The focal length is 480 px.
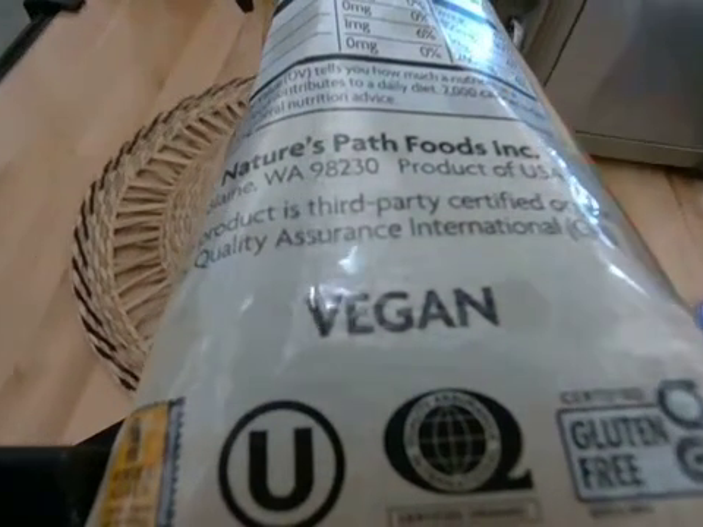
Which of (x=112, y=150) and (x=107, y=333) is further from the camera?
(x=112, y=150)

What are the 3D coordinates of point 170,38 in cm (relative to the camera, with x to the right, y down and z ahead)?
(-19.6, -24.3, 50.6)

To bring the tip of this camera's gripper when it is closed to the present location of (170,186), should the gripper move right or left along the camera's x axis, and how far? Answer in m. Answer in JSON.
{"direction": "left", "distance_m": 0.159}

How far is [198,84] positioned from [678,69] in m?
0.426

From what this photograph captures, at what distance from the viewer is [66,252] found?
35.0cm

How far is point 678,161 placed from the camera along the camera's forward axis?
457 millimetres

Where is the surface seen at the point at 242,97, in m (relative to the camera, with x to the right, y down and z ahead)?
(-0.107, -0.162, 0.460)

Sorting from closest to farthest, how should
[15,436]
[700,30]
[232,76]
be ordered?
[15,436]
[700,30]
[232,76]

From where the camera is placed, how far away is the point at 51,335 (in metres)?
0.314

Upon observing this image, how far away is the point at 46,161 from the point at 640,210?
1.739 ft

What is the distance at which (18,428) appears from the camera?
28.2cm

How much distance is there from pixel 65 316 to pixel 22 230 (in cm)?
9.0

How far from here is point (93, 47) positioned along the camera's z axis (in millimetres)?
485

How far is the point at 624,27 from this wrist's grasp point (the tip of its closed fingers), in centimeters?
37.9

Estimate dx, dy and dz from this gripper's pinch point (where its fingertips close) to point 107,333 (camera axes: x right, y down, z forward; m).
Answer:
(-0.173, 0.028, 0.207)

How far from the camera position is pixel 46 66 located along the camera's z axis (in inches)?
18.18

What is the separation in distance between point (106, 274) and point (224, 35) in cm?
31.8

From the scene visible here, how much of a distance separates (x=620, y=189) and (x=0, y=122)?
1.882 ft

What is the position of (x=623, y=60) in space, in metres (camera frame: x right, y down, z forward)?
(0.217, -0.162, 0.383)

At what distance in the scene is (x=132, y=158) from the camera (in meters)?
0.405

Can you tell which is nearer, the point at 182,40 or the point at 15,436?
the point at 15,436

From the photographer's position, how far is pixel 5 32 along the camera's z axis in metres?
0.486

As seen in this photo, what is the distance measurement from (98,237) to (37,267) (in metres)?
0.047

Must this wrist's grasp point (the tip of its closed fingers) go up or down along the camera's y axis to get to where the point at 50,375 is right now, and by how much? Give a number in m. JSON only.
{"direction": "down", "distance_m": 0.054}

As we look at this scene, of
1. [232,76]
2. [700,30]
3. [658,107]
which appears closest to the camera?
[700,30]

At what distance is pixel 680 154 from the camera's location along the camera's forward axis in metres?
0.449

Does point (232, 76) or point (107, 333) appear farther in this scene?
point (232, 76)
